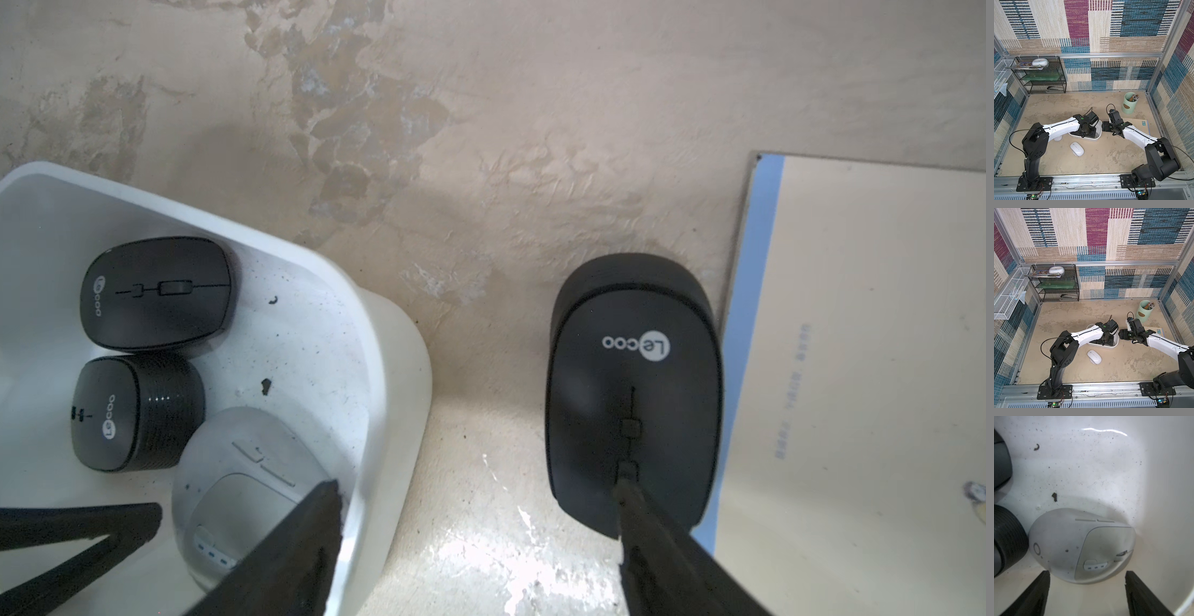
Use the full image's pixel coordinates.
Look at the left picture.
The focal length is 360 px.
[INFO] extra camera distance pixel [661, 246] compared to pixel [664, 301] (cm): 3
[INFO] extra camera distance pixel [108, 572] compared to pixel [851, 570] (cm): 3
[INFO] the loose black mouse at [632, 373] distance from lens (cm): 12
